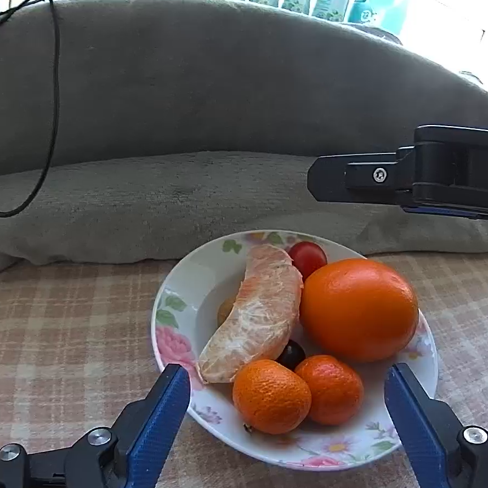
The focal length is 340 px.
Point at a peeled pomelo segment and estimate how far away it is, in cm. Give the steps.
Position in the image: (256, 316)
Edge pixels: (231, 309), (289, 337)
Size in pixels = √((289 − 231)² + (337 − 309)²) = 64 px
Real size ≈ 3.6 cm
Distance = focal length × real size / size in pixels = 340 × 3.6 / 64 = 19.1 cm
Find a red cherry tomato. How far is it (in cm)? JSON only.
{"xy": [308, 257], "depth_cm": 22.9}
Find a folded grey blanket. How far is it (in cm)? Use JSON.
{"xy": [185, 135], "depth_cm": 23.6}
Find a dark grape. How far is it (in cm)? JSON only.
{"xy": [291, 353], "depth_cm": 19.2}
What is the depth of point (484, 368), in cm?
24.9
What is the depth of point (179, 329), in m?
0.18
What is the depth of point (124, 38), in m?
0.17
